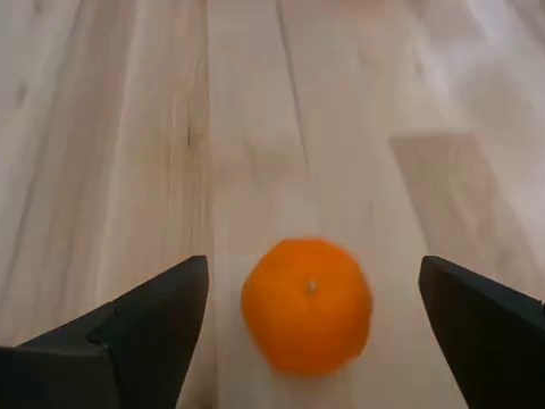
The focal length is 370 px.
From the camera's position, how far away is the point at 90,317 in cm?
6.7

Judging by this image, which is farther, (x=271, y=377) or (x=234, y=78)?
(x=234, y=78)

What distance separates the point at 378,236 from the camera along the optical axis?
158mm

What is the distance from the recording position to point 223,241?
15.5cm

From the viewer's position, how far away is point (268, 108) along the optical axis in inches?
7.81

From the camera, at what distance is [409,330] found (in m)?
0.14

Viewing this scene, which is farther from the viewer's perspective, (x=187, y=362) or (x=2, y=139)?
(x=2, y=139)

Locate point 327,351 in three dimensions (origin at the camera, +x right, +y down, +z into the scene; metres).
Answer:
(0.017, 0.044, 0.109)

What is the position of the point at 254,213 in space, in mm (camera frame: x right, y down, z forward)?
(-8, 4, 163)

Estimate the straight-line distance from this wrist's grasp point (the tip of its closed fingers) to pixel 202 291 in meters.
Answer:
0.04

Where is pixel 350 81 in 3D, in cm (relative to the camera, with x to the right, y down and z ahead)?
(4.5, -7.2, 21.3)

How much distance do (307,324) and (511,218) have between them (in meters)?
0.12

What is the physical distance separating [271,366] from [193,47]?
0.18m

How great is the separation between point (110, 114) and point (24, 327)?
108mm

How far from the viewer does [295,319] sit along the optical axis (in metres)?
0.11

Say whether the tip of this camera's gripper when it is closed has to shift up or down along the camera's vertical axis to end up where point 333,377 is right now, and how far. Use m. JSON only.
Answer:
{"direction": "down", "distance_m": 0.041}

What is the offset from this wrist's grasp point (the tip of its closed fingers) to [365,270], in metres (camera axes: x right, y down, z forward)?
(0.024, 0.007, 0.041)

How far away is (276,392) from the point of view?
0.408 ft

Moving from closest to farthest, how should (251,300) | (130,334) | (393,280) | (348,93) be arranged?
1. (130,334)
2. (251,300)
3. (393,280)
4. (348,93)

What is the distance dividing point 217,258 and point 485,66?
20.6 centimetres

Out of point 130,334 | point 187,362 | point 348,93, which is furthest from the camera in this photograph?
point 348,93

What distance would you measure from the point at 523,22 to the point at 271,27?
18.3 centimetres

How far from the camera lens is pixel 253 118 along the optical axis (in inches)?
7.64

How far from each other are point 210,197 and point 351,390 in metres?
0.10

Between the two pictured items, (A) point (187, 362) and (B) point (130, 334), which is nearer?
(B) point (130, 334)

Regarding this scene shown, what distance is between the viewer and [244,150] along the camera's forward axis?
182 millimetres

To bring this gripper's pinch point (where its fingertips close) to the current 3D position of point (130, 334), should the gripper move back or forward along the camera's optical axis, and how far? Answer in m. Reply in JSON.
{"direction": "back", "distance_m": 0.046}
